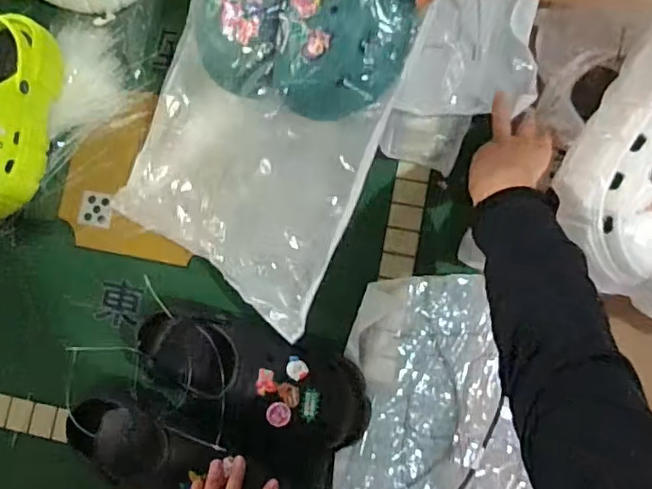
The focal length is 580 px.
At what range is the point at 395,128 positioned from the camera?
2.285ft

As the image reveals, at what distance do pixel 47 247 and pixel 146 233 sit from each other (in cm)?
12.7

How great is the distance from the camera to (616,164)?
1.834 feet

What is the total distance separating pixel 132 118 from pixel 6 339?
321mm

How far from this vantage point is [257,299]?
24.18 inches

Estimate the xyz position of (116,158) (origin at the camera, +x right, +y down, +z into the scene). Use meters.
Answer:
(-0.271, -0.110, 0.724)

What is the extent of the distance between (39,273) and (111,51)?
300 mm

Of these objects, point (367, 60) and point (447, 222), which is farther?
point (447, 222)

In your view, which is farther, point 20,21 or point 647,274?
point 20,21

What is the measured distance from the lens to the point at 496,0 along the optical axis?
0.719 meters

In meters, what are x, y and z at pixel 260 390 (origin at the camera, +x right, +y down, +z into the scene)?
(-0.069, 0.151, 0.580)

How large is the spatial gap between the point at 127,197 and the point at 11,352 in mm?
239

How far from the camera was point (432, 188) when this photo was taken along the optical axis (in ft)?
2.344

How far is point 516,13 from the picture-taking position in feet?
2.376

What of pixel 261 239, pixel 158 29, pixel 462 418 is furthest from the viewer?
pixel 158 29

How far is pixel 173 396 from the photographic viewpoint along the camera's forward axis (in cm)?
57.8

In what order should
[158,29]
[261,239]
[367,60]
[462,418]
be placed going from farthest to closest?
1. [158,29]
2. [462,418]
3. [261,239]
4. [367,60]

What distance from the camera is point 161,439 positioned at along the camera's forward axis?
553 mm

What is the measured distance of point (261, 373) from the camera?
58.7cm

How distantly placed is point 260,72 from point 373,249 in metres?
0.248

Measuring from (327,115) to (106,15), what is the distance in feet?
1.275

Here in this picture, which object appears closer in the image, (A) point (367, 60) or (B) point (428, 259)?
(A) point (367, 60)

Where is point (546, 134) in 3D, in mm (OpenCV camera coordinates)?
(218, -109, 623)
